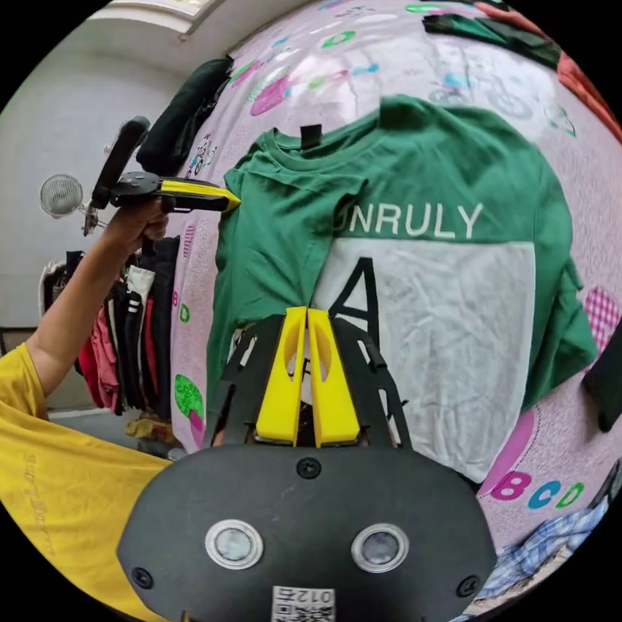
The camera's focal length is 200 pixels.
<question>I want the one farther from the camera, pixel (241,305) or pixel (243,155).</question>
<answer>Pixel (243,155).</answer>
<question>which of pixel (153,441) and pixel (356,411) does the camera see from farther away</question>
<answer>Pixel (153,441).</answer>
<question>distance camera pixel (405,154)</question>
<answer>About 16.5 cm.</answer>
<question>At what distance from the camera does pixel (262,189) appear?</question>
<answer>About 28.6 cm.</answer>
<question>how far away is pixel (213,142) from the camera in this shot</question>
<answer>About 44.8 cm.</answer>
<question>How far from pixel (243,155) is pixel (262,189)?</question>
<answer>About 15.5 cm.</answer>
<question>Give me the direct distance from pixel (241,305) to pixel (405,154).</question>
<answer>About 28.0 cm.</answer>
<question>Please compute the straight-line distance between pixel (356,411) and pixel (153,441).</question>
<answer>About 302.0 cm.</answer>
